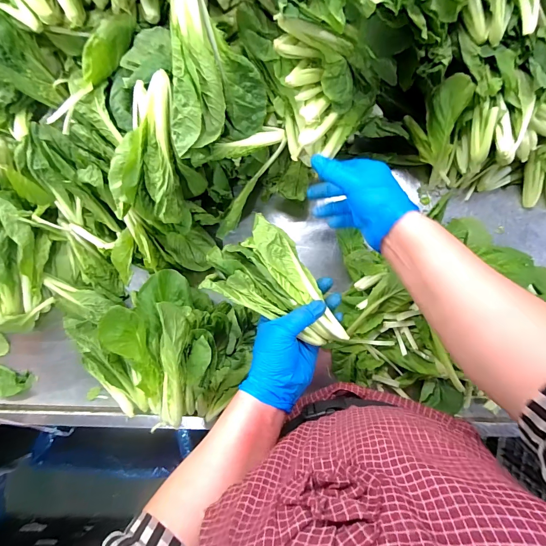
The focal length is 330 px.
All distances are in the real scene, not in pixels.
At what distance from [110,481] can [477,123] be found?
1.781 meters

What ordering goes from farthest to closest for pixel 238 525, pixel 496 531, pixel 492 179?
pixel 492 179 > pixel 238 525 > pixel 496 531

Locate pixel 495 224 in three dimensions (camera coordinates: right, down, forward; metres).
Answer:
(0.341, -0.074, 0.500)

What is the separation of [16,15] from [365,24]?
0.388 metres

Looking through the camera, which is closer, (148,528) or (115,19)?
(148,528)

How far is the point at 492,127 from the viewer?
1.356 ft

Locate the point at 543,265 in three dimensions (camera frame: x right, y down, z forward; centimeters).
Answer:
(40.4, -1.1, 48.8)

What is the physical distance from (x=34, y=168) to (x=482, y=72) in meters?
0.589

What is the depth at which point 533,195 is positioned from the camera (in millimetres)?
483

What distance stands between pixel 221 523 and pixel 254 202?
1.409 ft

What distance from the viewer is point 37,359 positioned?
56.6 cm

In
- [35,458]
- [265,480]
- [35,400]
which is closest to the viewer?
[265,480]

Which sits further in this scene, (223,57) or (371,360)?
(371,360)

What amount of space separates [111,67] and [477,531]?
21.09 inches

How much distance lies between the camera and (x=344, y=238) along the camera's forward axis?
515 mm

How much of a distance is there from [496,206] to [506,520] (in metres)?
0.453

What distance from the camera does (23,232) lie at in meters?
0.466

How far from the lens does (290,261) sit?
1.248 ft

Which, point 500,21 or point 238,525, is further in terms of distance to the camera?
point 500,21

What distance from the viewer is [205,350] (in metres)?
0.408

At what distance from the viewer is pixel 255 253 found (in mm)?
368

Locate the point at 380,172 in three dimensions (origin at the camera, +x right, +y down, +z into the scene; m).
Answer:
(0.119, -0.111, 0.360)

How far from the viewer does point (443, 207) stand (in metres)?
0.493
